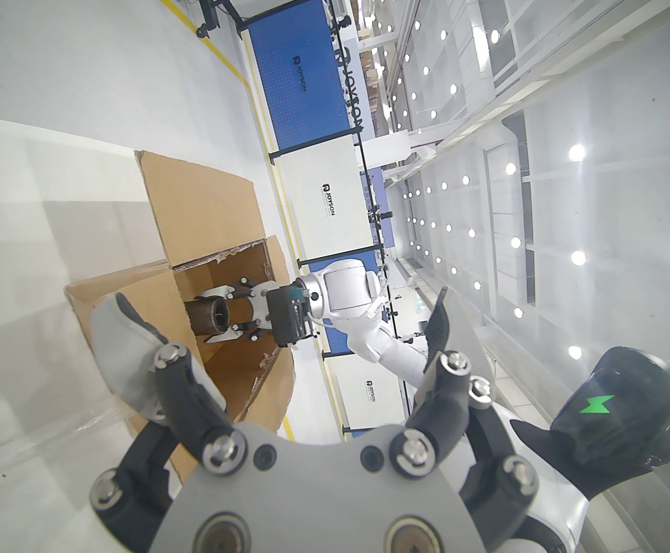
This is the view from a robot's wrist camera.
Tell me which of the spot at pixel (121, 258) and the spot at pixel (192, 195) sits nearer to the lens.
spot at pixel (192, 195)
Does the cylinder at (210, 314) sit beyond the 16 centimetres mark from the camera? Reply YES or NO.
YES
Check which of the spot at pixel (549, 208) and the spot at pixel (148, 347) is farther from the camera.
spot at pixel (549, 208)
Looking at this photo, is the spot at pixel (555, 107) farther from the camera than the spot at pixel (239, 60)? Reply YES or NO.
YES
